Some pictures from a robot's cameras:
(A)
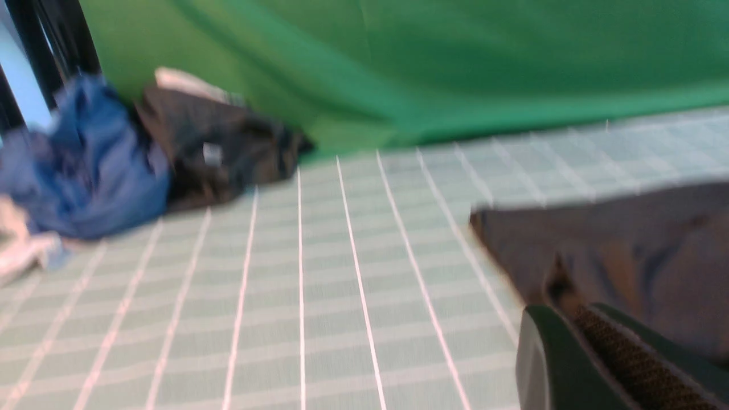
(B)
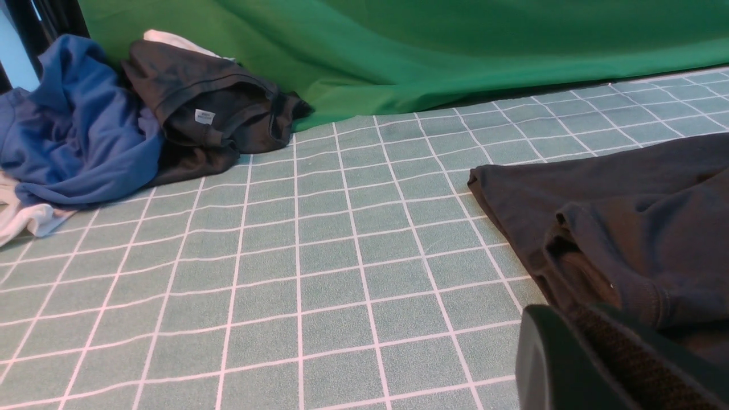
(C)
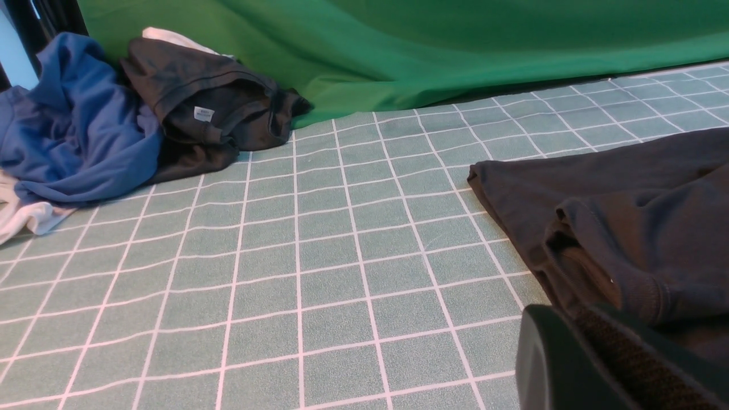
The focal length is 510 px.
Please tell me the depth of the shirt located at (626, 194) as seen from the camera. about 34.5 centimetres
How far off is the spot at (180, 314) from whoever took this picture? about 35.7 centimetres
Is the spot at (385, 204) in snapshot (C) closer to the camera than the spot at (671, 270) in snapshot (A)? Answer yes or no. no
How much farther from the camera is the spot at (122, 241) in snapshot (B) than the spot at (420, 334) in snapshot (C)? 11.9 centimetres
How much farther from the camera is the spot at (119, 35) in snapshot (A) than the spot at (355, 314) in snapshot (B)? 24.8 centimetres
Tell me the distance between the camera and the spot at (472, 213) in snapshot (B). about 42.8 centimetres
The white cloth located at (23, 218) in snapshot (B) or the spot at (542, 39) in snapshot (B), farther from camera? the spot at (542, 39) in snapshot (B)
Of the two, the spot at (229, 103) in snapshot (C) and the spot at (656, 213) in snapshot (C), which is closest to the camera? the spot at (656, 213) in snapshot (C)
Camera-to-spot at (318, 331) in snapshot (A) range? about 37.0 centimetres
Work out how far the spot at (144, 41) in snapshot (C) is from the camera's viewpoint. about 54.7 centimetres
